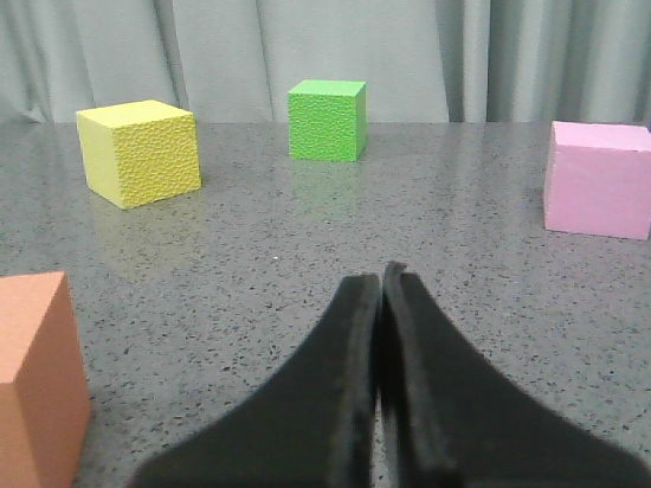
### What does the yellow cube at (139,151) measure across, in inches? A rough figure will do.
3

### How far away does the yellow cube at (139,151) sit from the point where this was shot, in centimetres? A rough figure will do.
40

